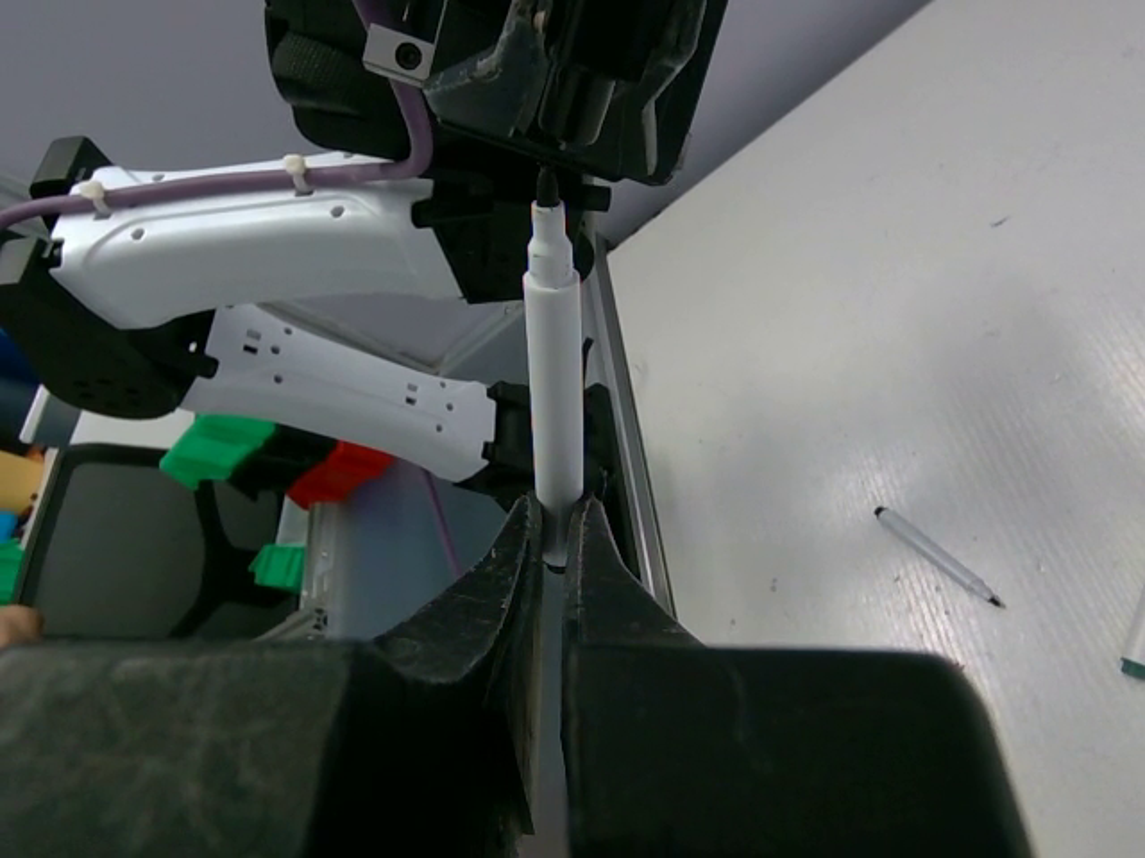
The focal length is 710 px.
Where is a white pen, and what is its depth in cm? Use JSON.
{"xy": [888, 517], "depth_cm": 44.1}
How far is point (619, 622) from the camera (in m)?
0.083
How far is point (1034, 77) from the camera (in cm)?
47.3
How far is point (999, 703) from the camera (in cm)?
37.1
